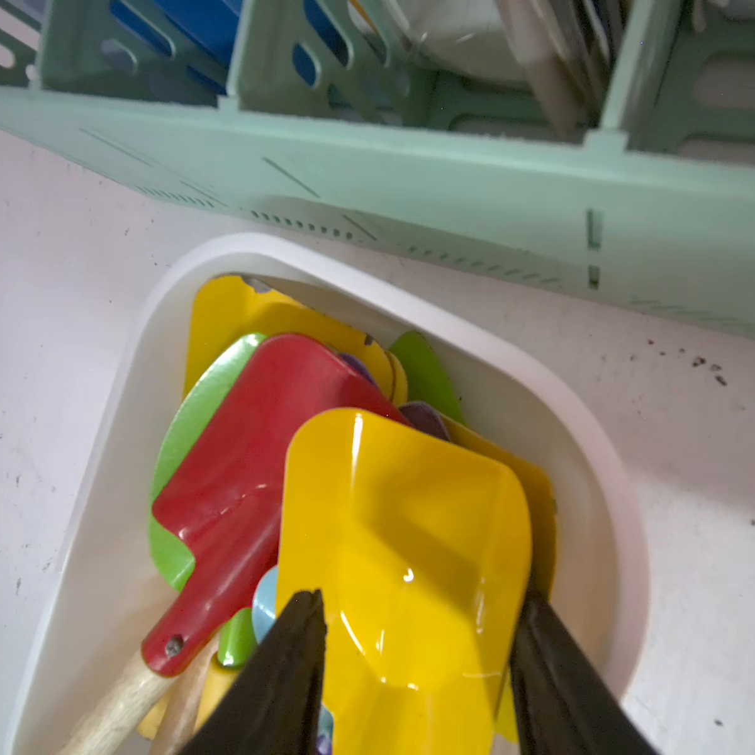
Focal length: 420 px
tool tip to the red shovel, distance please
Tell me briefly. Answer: It measures 9.2 cm.
